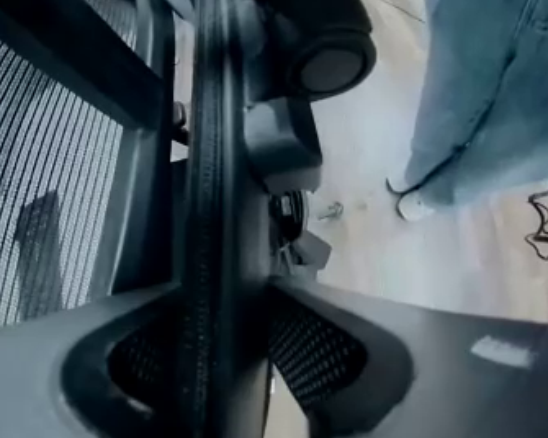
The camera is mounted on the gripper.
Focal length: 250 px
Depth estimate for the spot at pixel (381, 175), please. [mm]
1002 millimeters
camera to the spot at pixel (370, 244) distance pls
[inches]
38.9 inches
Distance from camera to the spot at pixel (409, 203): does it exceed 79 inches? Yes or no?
no
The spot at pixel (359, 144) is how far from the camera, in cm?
104.0 centimeters
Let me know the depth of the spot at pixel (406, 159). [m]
0.976 meters
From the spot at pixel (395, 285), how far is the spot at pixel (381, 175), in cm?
42.9 centimeters
